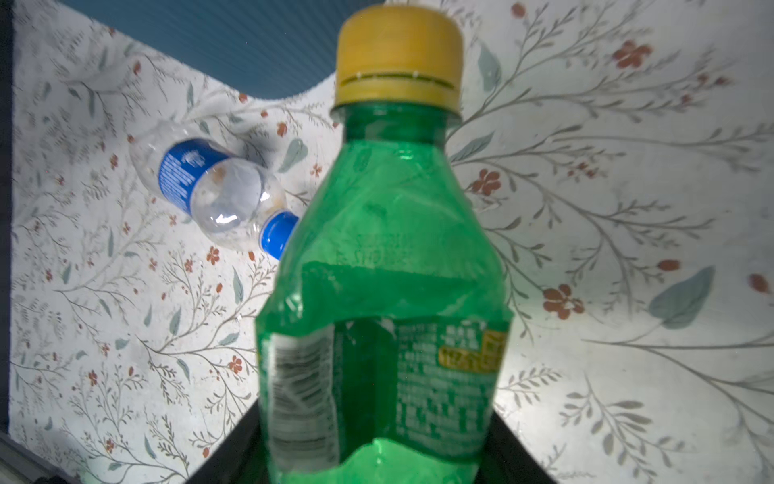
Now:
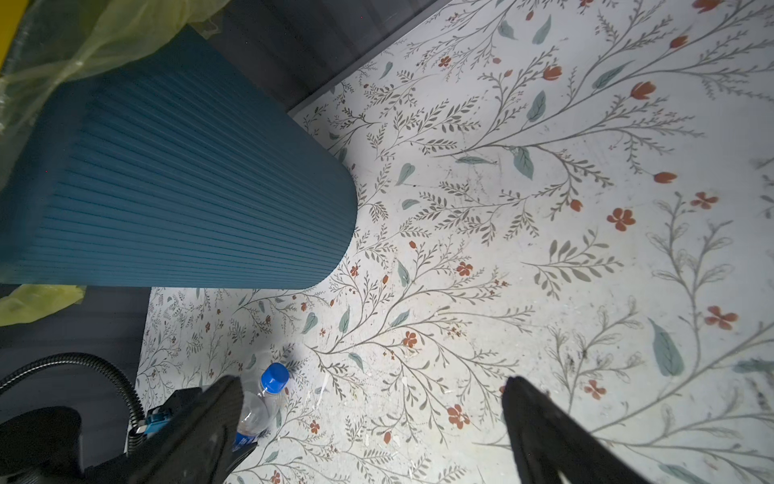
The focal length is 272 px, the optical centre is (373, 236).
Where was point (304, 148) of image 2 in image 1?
out of view
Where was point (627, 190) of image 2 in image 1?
out of view
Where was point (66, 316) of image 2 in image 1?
out of view
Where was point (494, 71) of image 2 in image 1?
out of view
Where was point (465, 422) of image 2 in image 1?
[573, 311]
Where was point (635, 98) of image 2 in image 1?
out of view
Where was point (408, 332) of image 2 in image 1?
[484, 170]
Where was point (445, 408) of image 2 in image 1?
[538, 290]
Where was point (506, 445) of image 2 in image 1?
[648, 347]
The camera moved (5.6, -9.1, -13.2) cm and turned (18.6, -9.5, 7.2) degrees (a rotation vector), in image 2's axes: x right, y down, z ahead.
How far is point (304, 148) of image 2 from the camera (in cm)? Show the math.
Same point in image 1: out of view, so can't triangulate
Depth ≈ 29.4 cm
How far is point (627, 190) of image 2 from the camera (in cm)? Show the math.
Same point in image 1: out of view, so can't triangulate
Depth ≈ 21.7 cm
